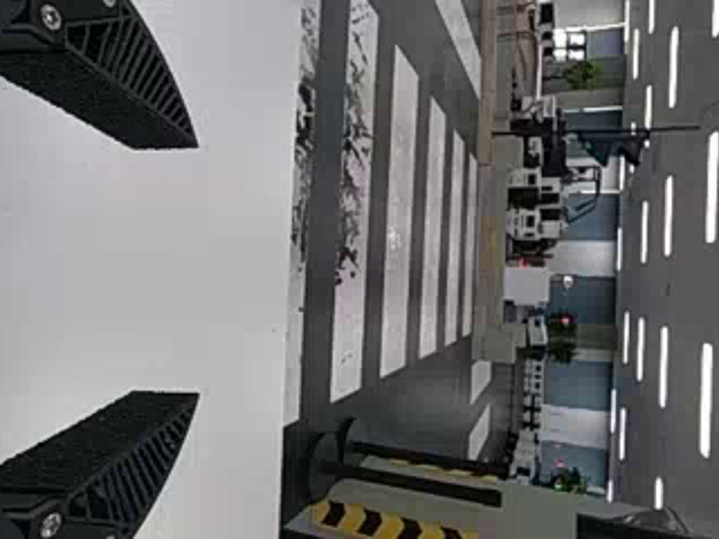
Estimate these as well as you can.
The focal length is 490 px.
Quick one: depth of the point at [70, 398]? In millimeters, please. Roughly 382 mm
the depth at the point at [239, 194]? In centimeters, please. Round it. Roughly 56 cm
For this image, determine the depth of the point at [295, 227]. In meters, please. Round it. Roughly 2.16 m
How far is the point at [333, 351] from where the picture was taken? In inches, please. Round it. Roughly 101 in
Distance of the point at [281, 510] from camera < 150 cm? No
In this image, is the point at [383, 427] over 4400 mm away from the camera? No
